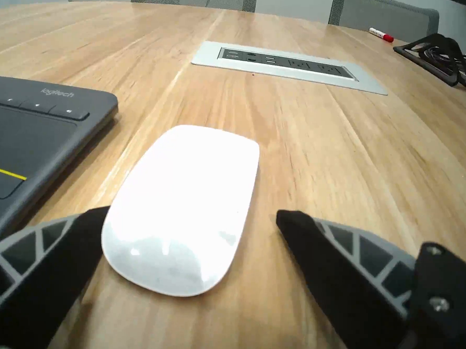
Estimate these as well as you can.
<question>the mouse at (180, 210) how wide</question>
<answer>56 mm</answer>
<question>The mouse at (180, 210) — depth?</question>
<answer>104 mm</answer>
